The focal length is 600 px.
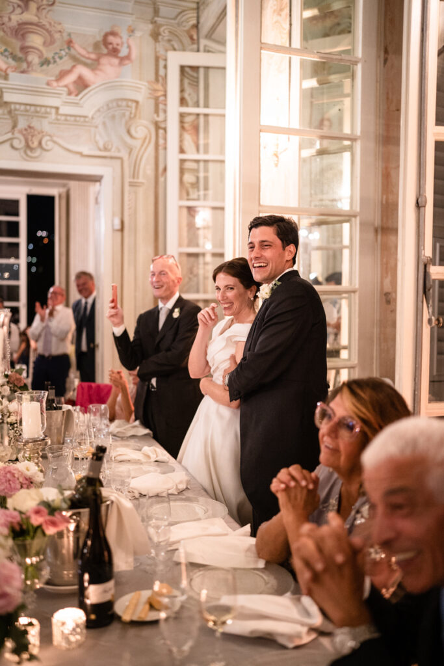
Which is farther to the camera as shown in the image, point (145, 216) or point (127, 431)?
point (145, 216)

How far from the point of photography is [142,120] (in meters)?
5.45

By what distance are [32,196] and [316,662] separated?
28.5 feet

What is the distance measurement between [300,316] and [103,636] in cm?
155

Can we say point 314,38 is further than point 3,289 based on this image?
No

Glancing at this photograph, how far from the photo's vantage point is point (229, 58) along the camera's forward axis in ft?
10.6

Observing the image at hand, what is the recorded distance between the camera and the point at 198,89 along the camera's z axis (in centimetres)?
537

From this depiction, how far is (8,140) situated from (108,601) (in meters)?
4.88

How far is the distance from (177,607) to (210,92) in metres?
5.01

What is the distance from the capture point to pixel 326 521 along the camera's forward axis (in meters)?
1.55

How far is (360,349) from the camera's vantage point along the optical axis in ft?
11.9

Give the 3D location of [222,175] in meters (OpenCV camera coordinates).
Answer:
(0.00, -1.40, 5.35)

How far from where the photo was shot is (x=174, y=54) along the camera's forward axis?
208 inches

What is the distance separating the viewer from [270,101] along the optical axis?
127 inches

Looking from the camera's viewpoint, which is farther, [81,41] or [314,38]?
[81,41]

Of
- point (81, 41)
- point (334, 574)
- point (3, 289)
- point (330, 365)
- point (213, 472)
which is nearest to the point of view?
point (334, 574)

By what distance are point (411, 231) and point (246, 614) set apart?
7.67 ft

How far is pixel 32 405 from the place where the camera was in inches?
83.8

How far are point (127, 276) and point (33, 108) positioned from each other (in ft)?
5.40

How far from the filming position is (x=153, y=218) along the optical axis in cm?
550

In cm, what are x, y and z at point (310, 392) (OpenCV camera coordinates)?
(36, 24, 246)

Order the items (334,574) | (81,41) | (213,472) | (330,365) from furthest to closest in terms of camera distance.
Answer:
(81,41)
(330,365)
(213,472)
(334,574)

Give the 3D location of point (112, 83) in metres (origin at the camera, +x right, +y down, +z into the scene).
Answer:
(-0.97, -2.21, 5.36)
